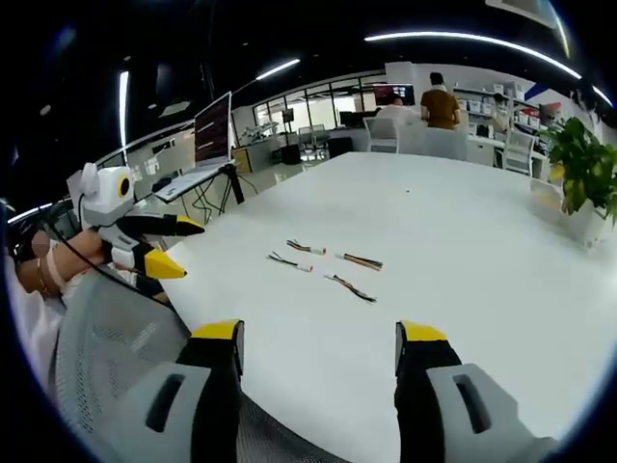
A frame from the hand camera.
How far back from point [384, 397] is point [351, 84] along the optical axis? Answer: By about 161.4 inches.
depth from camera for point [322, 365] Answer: About 7.6 inches from the camera.
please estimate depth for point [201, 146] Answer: It's roughly 27.7 inches from the lens.
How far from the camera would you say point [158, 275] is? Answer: Approximately 6.5 inches.
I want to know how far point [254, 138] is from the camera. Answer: 192.5 inches from the camera.
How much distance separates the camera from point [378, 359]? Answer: Maybe 7.3 inches.
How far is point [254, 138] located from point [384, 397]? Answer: I get 227.0 inches.
